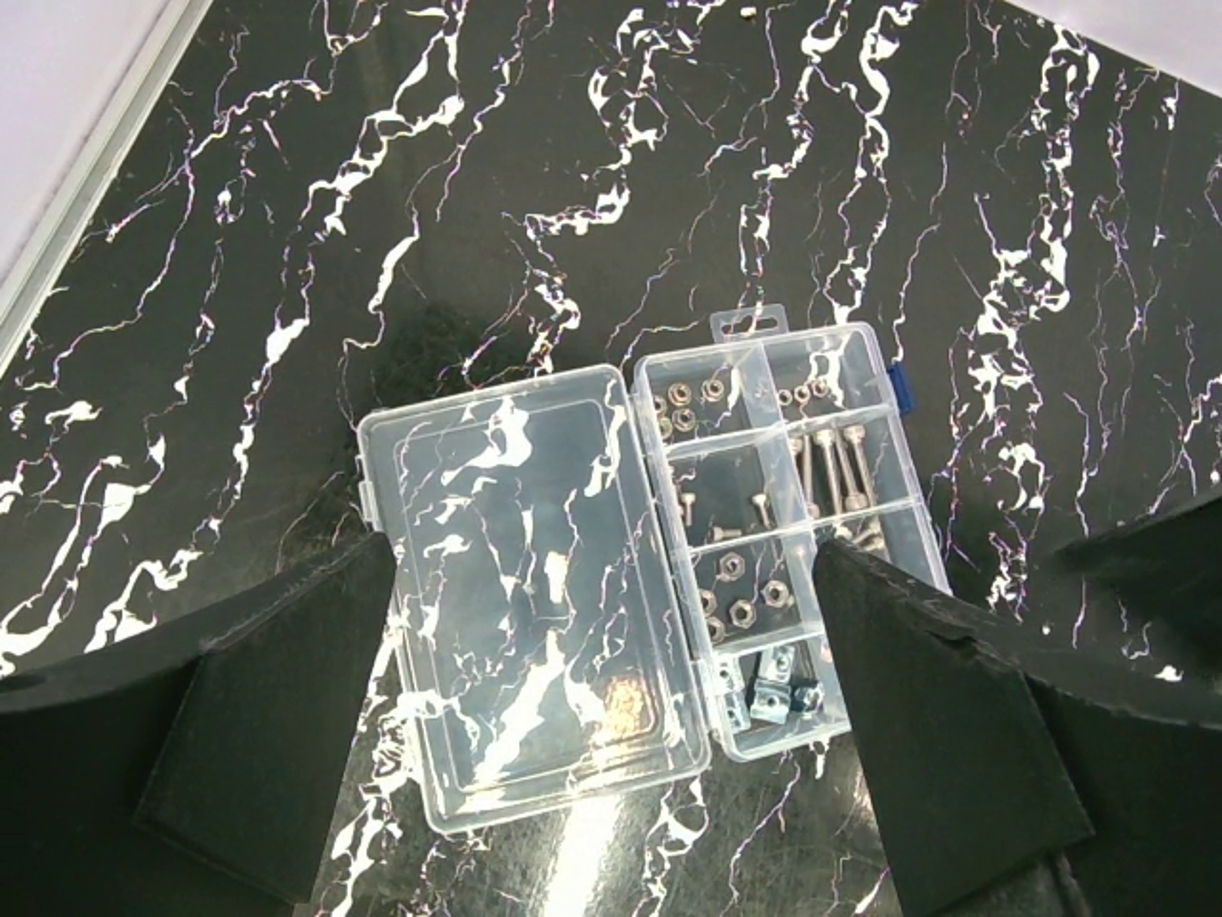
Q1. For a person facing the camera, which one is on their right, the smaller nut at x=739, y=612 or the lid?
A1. The lid.

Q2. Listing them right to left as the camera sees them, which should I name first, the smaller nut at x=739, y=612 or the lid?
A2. The smaller nut.

